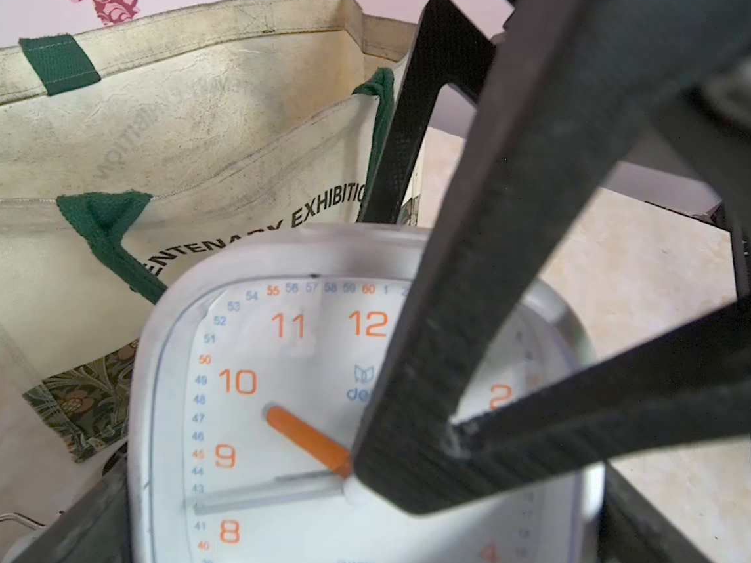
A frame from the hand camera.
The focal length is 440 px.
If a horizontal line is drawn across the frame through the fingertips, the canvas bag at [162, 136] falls above it.
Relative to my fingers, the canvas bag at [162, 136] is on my left.
